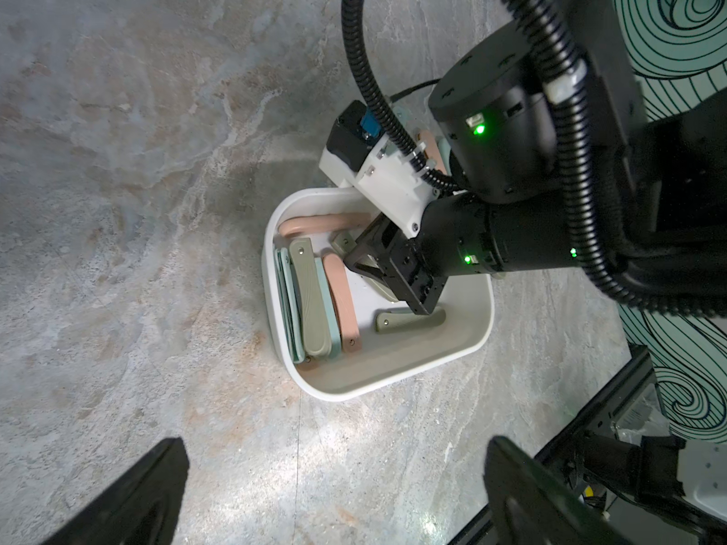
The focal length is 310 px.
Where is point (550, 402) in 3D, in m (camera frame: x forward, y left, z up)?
(0.487, -0.277, -0.183)

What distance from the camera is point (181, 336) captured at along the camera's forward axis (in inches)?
9.37

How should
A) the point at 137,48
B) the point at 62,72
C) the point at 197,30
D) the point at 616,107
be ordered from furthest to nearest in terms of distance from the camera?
the point at 197,30 > the point at 137,48 > the point at 62,72 > the point at 616,107

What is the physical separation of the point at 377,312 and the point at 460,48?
0.42 metres

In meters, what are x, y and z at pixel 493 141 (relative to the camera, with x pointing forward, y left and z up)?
(0.162, -0.064, 0.061)

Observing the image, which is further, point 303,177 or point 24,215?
point 303,177

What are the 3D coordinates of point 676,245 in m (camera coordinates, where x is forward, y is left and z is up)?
(0.146, -0.133, 0.011)

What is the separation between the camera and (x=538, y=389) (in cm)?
47.6

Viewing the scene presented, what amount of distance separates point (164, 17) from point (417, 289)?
32.5 centimetres

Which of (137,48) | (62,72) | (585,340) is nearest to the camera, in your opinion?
(62,72)

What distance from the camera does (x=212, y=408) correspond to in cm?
24.3

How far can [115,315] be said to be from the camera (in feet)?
0.71

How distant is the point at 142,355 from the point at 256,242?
0.13 metres

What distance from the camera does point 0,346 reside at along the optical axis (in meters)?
0.18

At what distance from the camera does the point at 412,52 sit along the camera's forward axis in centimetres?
44.1

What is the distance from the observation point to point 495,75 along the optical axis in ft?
0.49

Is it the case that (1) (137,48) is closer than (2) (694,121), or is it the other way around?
(2) (694,121)

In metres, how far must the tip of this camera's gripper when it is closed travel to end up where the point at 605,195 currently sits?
0.16

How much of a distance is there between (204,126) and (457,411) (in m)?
0.40

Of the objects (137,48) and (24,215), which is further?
(137,48)

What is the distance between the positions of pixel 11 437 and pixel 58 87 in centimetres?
24.1

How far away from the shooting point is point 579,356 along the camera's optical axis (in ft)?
1.79

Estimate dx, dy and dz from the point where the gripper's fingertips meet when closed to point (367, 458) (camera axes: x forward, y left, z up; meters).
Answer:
(0.219, -0.013, -0.127)

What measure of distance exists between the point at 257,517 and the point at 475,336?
0.873 feet

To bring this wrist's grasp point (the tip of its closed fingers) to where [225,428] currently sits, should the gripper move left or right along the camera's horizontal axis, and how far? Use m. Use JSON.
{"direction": "left", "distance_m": 0.108}

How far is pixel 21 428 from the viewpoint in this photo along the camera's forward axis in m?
0.18

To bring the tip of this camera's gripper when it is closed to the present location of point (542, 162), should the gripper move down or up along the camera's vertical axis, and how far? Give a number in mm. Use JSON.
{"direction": "up", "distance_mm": 103}
